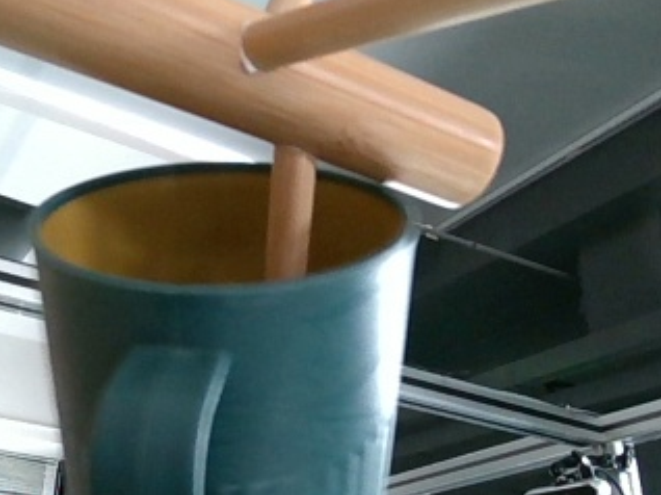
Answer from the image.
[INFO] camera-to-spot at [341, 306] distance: 13.2 cm
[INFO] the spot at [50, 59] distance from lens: 15.1 cm
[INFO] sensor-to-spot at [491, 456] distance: 138.7 cm
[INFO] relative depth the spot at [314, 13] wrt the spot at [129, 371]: 2.5 cm
